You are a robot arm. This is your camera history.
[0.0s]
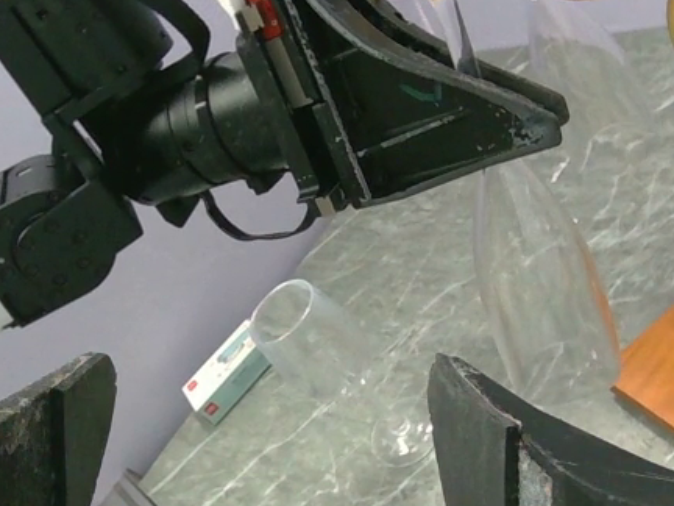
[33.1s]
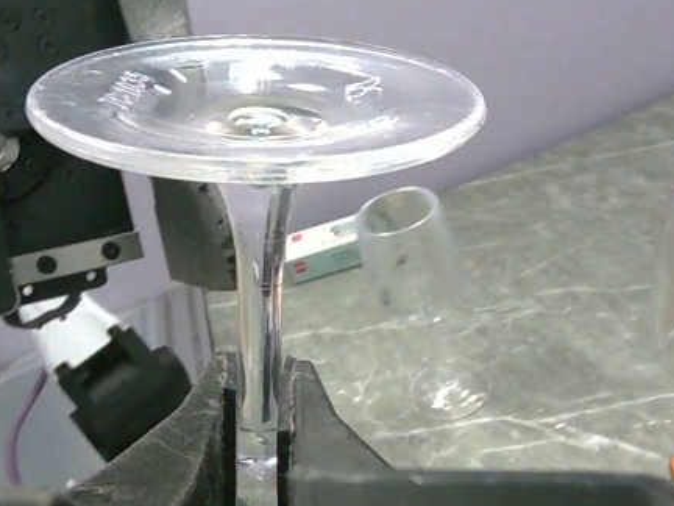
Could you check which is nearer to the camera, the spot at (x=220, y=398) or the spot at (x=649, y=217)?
The spot at (x=220, y=398).
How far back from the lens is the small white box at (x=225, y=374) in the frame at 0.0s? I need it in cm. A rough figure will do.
Around 73 cm.
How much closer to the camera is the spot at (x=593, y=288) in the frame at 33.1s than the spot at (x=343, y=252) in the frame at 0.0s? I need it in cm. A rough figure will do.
20 cm.
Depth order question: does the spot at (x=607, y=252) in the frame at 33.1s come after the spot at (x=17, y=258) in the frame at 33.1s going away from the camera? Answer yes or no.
Yes.
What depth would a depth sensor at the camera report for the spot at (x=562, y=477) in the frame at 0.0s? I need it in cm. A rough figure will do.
Around 8 cm.
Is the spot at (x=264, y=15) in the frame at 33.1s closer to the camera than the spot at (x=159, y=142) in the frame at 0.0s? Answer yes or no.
No.
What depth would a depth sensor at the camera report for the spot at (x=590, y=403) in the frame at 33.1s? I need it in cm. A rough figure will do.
Around 51 cm.
